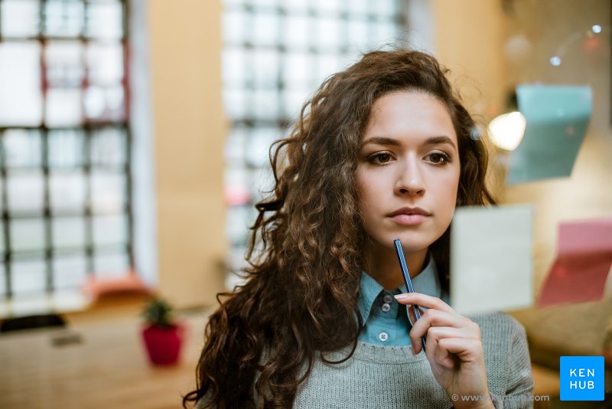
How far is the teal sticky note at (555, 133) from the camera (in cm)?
69.5
